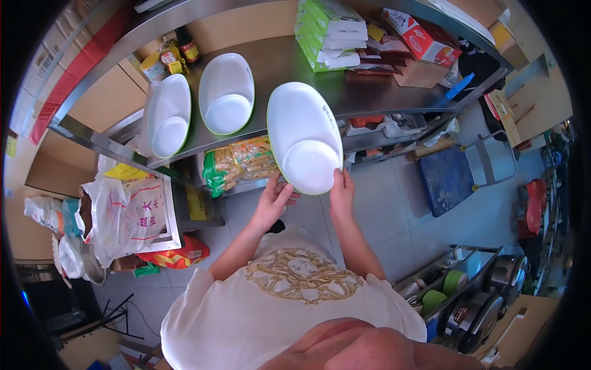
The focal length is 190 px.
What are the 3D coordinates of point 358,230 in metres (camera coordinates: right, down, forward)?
(0.161, 0.111, 0.446)

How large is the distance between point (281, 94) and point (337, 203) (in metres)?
0.36

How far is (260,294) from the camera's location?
23.7 centimetres

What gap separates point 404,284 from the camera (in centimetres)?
136.5

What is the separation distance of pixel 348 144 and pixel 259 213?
810 millimetres

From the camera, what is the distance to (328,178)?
48.1 centimetres

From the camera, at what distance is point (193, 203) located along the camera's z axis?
46.85 inches

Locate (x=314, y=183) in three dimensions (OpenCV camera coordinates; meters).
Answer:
(0.050, -0.007, 0.475)

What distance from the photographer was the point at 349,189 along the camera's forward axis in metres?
0.46

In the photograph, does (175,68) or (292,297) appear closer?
(292,297)

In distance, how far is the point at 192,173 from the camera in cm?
101.9

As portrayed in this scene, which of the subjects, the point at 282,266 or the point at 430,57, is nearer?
the point at 282,266

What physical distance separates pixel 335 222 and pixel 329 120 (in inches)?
11.70

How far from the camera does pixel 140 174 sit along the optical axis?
2.240ft

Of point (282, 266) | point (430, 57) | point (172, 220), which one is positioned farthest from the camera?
point (172, 220)

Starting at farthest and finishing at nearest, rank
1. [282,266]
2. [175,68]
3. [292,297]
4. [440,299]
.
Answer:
1. [440,299]
2. [175,68]
3. [282,266]
4. [292,297]

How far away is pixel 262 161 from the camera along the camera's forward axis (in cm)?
83.8

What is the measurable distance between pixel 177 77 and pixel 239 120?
14.62 inches

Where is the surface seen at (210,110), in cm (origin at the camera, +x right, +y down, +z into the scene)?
(-26.7, -24.3, 53.2)

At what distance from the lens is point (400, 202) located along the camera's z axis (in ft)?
5.34

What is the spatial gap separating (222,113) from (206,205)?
991 millimetres

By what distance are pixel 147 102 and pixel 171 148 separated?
308mm

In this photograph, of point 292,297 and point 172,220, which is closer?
point 292,297
